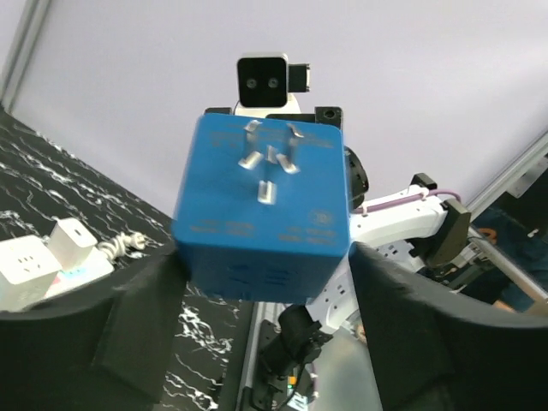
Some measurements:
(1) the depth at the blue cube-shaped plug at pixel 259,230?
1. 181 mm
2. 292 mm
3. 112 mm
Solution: 3
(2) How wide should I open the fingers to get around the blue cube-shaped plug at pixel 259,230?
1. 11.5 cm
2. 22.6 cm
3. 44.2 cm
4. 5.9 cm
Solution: 4
